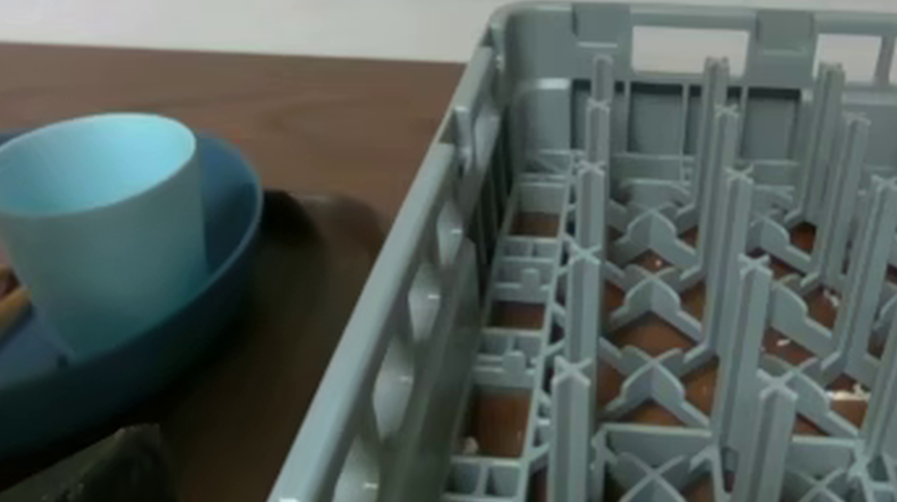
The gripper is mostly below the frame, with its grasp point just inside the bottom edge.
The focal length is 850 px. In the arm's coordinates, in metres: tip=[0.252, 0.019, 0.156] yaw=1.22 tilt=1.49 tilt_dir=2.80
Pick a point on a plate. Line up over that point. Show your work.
Plate: at (14, 398)
Where the gripper would land: below the picture
Gap right in the picture: about -0.183 m
Gap up in the picture: about 0.139 m
Picture right, in the arm's axes = (cos(yaw), sin(yaw)) = (cos(1.22), sin(1.22)) = (0.344, 0.939)
Picture up, in the arm's axes = (-sin(yaw), cos(yaw)) = (-0.939, 0.344)
Move = gap right * picture right + gap up * picture up = -0.183 * (0.344, 0.939) + 0.139 * (-0.939, 0.344) = (-0.193, -0.124) m
Target = tip + move = (0.252, 0.019) + (-0.193, -0.124) = (0.059, -0.105) m
Distance to move = sqrt((-0.193)^2 + (-0.124)^2) = 0.229 m
Already lined up (within 0.02 m)? 0.229 >= 0.02, so no
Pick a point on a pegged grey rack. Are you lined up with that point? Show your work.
Pegged grey rack: at (746, 278)
Where the gripper would land: below the picture
Gap right in the picture: about 0.054 m
Gap up in the picture: about 0.152 m
Picture right, in the arm's axes = (cos(yaw), sin(yaw)) = (cos(1.22), sin(1.22)) = (0.344, 0.939)
Picture up, in the arm's axes = (-sin(yaw), cos(yaw)) = (-0.939, 0.344)
Move = gap right * picture right + gap up * picture up = 0.054 * (0.344, 0.939) + 0.152 * (-0.939, 0.344) = (-0.124, 0.103) m
Target = tip + move = (0.252, 0.019) + (-0.124, 0.103) = (0.128, 0.122) m
Distance to move = sqrt((-0.124)^2 + 0.103^2) = 0.161 m
Lined up (within 0.02 m)? 0.161 >= 0.02, so no
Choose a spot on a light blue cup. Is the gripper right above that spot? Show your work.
Light blue cup: at (48, 179)
Where the gripper would land: below the picture
Gap right in the picture: about -0.203 m
Gap up in the picture: about 0.217 m
Picture right, in the arm's axes = (cos(yaw), sin(yaw)) = (cos(1.22), sin(1.22)) = (0.344, 0.939)
Picture up, in the arm's axes = (-sin(yaw), cos(yaw)) = (-0.939, 0.344)
Move = gap right * picture right + gap up * picture up = -0.203 * (0.344, 0.939) + 0.217 * (-0.939, 0.344) = (-0.274, -0.116) m
Target = tip + move = (0.252, 0.019) + (-0.274, -0.116) = (-0.022, -0.097) m
Distance to move = sqrt((-0.274)^2 + (-0.116)^2) = 0.298 m
Lined up (within 0.02 m)? 0.298 >= 0.02, so no
